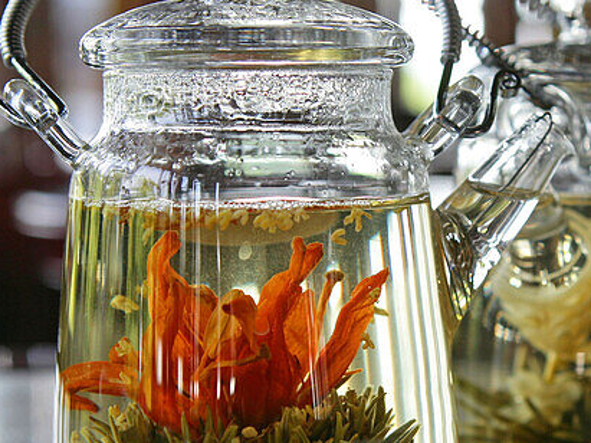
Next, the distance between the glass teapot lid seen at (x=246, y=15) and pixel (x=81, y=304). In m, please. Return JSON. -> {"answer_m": 0.082}
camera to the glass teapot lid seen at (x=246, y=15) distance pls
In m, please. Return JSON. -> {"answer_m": 0.516}
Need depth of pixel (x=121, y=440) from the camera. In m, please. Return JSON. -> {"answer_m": 0.500}
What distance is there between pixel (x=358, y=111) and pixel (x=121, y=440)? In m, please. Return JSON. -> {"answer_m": 0.102}
